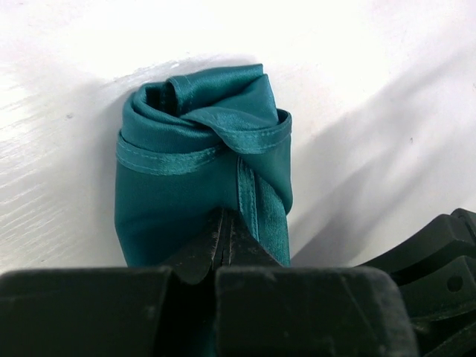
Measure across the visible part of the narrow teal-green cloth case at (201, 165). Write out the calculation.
True size ≈ 7.3 cm
Opposite edges: (117, 165), (289, 165)
Size in the image = 289 - 117 = 172 px
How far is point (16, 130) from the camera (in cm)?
10.3
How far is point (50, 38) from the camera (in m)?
0.101
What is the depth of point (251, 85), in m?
0.126
